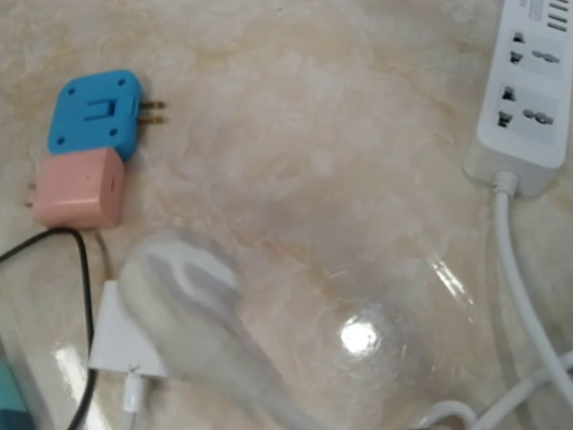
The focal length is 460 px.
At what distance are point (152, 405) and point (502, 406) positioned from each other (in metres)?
0.163

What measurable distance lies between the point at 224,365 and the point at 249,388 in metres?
0.016

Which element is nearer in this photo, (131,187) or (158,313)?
(158,313)

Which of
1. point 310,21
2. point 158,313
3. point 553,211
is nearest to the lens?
point 158,313

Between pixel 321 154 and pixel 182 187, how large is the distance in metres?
0.082

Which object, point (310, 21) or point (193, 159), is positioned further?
point (310, 21)

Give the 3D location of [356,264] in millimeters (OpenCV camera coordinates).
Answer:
(38, 25, 229)

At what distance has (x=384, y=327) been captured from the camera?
0.214 m

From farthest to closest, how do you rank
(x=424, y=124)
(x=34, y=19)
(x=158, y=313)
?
1. (x=34, y=19)
2. (x=424, y=124)
3. (x=158, y=313)

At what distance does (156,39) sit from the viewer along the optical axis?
317 mm

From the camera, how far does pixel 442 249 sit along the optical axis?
0.228m

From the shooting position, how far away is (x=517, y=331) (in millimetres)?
206

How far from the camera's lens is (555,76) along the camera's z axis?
0.233 meters

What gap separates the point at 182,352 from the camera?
200mm

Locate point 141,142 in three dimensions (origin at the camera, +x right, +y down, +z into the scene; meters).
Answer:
(-0.088, -0.045, 0.276)

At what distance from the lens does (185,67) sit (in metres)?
0.300

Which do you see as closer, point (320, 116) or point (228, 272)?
point (228, 272)

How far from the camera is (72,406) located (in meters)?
0.210

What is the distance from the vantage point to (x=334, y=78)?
0.283m

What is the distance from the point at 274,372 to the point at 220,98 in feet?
0.558

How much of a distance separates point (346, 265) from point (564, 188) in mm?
135

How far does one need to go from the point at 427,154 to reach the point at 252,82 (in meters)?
0.120

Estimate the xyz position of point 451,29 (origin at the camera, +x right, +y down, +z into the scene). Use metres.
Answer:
(0.119, -0.130, 0.295)
